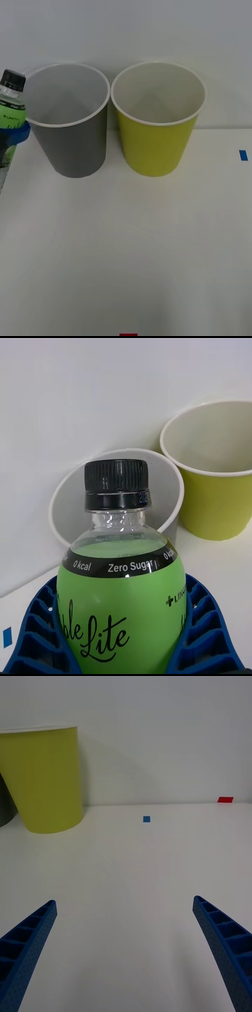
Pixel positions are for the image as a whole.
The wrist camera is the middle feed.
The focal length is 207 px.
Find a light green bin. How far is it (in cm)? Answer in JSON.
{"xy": [215, 490], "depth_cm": 31.3}
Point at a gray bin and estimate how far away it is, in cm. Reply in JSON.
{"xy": [162, 479], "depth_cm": 35.7}
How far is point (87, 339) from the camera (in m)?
0.270
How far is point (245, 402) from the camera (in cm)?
37.4
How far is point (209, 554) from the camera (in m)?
0.450
